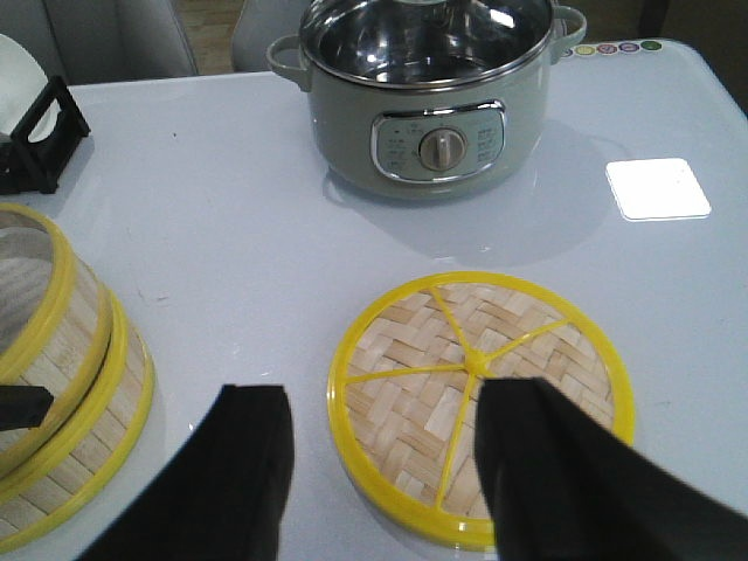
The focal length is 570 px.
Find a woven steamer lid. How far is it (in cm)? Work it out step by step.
Pixel: (416, 355)
Edge pixels: (354, 482), (581, 312)
Size in pixels = √((581 - 354)² + (482 - 312)²) = 284 px
Actual size ≈ 22.1 cm
Depth = focal length · actual size / size in pixels = 570 · 22.1 / 284 = 44.4 cm
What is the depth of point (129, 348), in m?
0.436
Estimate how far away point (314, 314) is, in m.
0.508
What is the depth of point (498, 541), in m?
0.094
